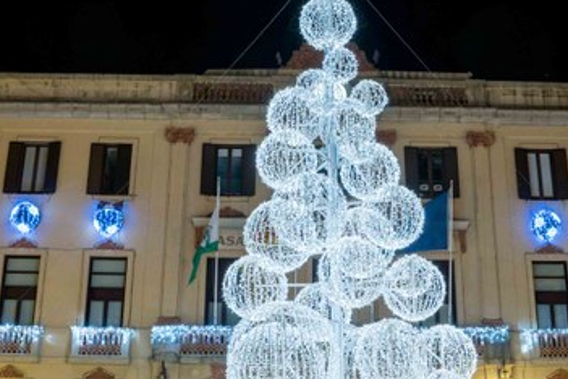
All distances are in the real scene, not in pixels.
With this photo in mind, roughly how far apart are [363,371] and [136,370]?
1258 cm

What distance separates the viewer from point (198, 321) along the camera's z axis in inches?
848

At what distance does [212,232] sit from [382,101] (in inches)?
283

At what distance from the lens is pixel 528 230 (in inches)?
887

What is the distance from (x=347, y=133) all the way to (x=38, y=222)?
13857mm

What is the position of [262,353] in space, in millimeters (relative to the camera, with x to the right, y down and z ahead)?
(-235, 1874, 9545)

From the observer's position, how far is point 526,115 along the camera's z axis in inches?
921

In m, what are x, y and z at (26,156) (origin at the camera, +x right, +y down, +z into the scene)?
(-7.12, -0.93, 23.39)

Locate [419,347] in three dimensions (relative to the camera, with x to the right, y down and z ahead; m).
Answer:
(1.65, 1.91, 10.06)

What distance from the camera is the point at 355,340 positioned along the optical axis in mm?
10227

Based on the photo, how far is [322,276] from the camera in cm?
1066

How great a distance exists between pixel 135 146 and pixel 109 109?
1.29 m

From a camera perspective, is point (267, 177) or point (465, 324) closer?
point (267, 177)

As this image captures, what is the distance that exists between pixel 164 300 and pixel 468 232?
830 centimetres

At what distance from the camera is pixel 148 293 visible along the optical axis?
21798 mm

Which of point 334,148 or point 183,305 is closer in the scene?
point 334,148

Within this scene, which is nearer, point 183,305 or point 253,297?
point 253,297

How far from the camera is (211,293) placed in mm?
21908

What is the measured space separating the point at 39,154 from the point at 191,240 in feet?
16.4

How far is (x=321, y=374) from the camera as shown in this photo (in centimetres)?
967

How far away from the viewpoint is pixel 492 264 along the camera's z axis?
22081 mm
